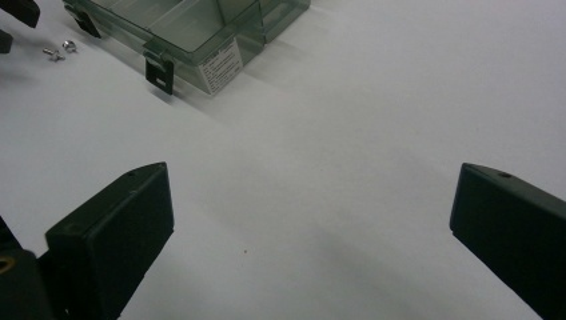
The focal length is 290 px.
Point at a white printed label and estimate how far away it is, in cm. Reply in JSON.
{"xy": [223, 64], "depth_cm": 20.3}
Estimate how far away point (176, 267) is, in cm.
15.9
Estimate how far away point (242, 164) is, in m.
0.186
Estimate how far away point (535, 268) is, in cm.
6.7
